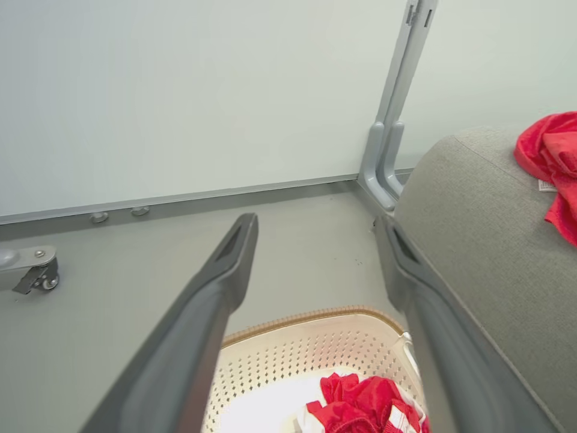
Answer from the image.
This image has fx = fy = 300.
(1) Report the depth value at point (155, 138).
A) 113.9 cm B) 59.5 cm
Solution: B
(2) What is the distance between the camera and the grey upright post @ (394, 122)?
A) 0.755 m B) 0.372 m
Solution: A
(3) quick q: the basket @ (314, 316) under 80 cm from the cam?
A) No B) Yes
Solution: B
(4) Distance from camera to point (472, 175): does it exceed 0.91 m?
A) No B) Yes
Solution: A
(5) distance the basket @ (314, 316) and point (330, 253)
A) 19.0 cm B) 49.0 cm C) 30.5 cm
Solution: C
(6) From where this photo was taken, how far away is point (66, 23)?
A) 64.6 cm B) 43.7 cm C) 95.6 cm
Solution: B
